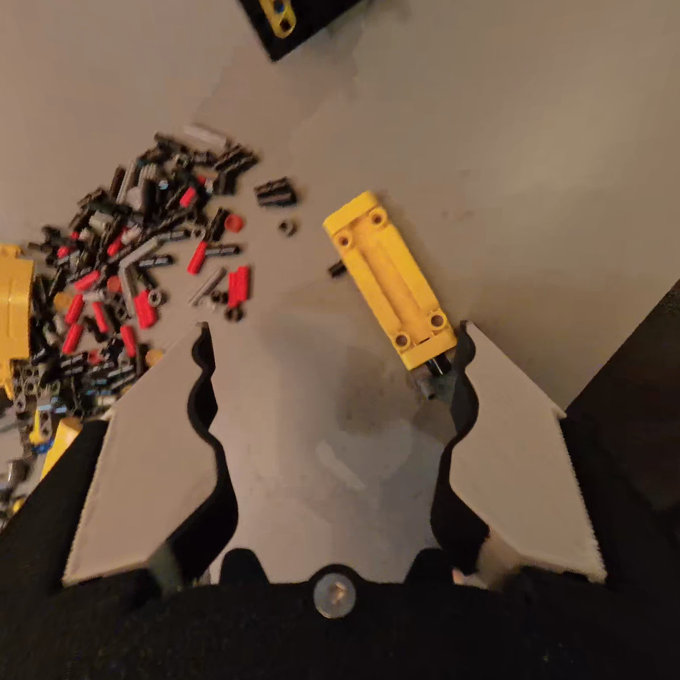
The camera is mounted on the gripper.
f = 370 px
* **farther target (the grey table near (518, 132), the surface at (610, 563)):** grey table near (518, 132)
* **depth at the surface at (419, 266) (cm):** 15.7
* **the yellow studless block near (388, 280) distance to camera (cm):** 15.4
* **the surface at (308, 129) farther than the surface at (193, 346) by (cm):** 5.6
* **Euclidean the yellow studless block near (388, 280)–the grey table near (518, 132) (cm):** 7.5
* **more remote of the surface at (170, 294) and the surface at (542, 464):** surface at (170, 294)
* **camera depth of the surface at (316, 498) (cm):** 16.5
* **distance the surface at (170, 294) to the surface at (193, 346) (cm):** 8.3
